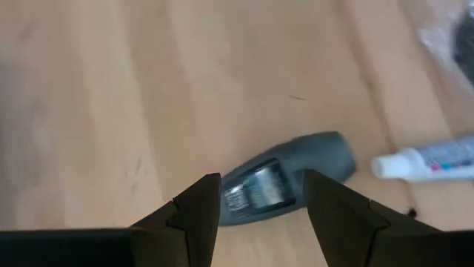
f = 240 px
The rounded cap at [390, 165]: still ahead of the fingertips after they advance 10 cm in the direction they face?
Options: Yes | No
No
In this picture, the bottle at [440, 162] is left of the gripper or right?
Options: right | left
right
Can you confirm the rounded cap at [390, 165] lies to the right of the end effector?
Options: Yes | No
Yes
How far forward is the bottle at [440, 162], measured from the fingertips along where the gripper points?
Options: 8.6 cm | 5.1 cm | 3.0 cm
5.1 cm
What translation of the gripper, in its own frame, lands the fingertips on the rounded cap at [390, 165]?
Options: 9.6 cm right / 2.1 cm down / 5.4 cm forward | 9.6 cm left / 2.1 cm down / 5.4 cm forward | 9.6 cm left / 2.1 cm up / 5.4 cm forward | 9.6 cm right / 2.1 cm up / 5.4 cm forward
9.6 cm right / 2.1 cm down / 5.4 cm forward
